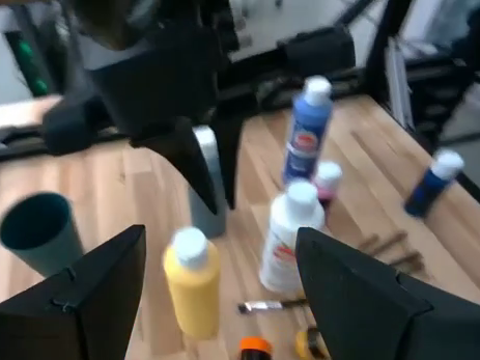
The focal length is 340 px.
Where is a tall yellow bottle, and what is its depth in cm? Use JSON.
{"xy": [190, 254], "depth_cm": 26.5}
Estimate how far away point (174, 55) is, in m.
0.13
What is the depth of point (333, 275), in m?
0.08
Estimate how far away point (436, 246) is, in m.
0.44
